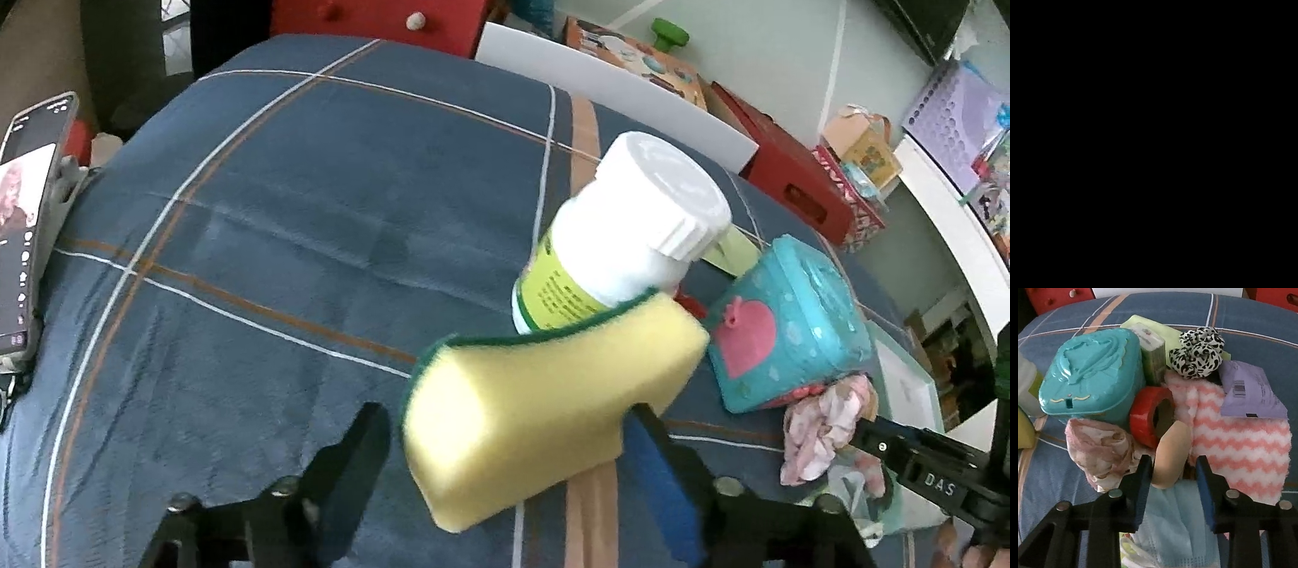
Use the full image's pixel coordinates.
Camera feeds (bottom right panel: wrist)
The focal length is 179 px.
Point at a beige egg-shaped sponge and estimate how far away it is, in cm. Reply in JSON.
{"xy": [1173, 449], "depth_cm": 11.2}
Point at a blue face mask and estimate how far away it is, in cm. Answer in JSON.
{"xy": [1177, 528], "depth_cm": 10.8}
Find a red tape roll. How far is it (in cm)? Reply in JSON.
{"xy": [1148, 412], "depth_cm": 12.5}
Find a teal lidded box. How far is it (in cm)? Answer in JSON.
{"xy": [1090, 374], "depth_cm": 11.0}
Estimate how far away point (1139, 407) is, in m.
0.13
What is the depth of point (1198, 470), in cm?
10.9
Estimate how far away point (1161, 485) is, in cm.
11.4
